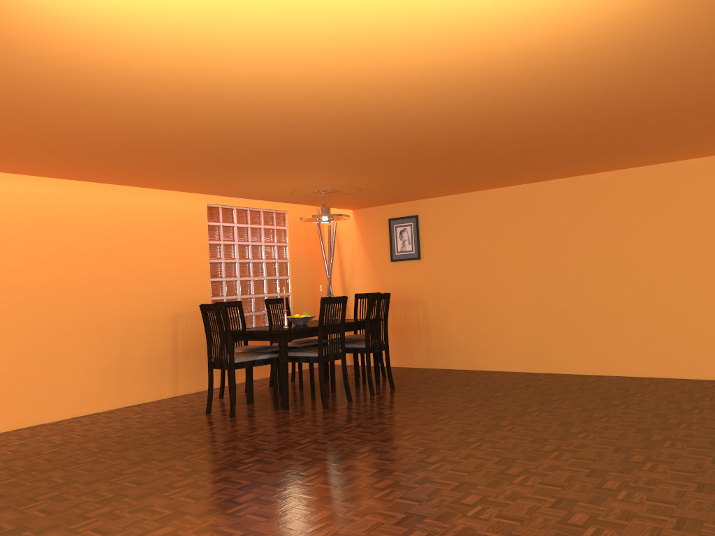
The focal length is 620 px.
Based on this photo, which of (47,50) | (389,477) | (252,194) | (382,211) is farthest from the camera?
(382,211)

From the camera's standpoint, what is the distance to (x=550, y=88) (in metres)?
2.81

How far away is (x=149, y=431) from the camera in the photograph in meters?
4.01

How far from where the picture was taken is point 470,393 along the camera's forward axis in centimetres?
472

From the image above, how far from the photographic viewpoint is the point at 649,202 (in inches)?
197

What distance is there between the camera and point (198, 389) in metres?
5.57

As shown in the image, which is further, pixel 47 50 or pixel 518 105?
pixel 518 105

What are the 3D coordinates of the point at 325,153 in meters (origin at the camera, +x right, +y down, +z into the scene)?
(-0.20, -0.72, 3.90)

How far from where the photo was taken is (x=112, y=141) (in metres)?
3.32

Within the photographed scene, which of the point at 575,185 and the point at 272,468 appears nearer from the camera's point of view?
the point at 272,468

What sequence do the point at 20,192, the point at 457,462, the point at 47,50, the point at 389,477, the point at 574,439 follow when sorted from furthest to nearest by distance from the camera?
1. the point at 20,192
2. the point at 574,439
3. the point at 457,462
4. the point at 389,477
5. the point at 47,50

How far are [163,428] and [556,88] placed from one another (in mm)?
3138

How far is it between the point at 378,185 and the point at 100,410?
9.39 feet

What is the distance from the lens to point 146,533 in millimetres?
2274

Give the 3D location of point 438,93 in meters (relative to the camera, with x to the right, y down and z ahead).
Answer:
(0.36, -0.79, 2.80)

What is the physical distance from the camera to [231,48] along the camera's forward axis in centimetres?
215

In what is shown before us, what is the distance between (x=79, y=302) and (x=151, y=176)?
1.20m

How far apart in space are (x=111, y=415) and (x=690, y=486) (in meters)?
3.86

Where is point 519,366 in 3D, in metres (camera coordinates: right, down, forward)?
(1.49, 0.91, 5.69)

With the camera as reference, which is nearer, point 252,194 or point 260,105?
point 260,105

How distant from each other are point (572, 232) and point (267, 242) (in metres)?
2.97

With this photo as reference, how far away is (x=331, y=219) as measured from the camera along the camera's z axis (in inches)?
214

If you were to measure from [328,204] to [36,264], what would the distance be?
2791 mm
